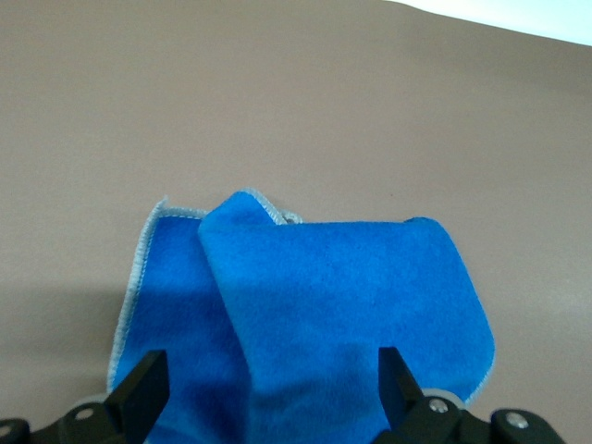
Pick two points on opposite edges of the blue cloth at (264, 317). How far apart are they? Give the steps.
Physical size ≈ 19.7 cm
Opposite edges: (121, 317), (485, 317)
Apparent size = 485 − 121 = 364 px
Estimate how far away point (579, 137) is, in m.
0.27
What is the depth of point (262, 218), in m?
0.19
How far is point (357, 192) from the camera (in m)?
0.23
